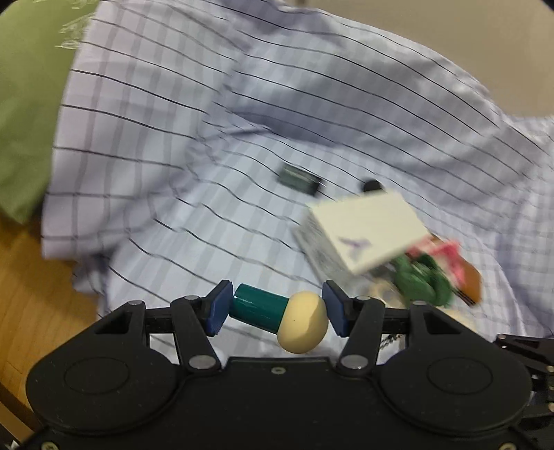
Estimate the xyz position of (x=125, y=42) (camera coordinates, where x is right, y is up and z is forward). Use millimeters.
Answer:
(-167, 199, 188)

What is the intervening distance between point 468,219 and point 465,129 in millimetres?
202

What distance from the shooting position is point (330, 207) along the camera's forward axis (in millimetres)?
288

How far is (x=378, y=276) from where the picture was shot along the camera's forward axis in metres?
0.29

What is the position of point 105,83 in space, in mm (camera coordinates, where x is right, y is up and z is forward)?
(-167, 137, 177)

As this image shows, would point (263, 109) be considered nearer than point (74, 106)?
No

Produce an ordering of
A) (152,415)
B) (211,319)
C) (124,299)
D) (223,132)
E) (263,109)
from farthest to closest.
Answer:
(263,109)
(223,132)
(124,299)
(211,319)
(152,415)

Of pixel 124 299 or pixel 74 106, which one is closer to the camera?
pixel 74 106

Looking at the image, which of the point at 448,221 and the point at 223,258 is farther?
the point at 448,221

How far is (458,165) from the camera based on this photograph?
43.1 centimetres

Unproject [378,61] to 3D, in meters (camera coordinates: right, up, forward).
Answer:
(0.166, 0.277, 0.349)

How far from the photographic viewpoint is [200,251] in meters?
0.27

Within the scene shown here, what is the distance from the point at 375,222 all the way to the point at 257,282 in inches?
6.14

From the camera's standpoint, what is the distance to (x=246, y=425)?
0.04m

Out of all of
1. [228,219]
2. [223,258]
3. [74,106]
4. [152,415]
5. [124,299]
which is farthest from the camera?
[228,219]

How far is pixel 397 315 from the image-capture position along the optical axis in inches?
3.60

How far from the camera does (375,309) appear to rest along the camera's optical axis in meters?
0.09

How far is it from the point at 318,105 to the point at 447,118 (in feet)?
0.88

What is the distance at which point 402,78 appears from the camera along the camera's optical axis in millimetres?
373

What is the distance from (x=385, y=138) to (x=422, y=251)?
10.69 inches

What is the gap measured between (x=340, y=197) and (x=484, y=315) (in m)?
0.33

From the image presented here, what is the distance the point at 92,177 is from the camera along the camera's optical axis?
0.625 ft

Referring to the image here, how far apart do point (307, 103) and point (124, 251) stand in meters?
0.36
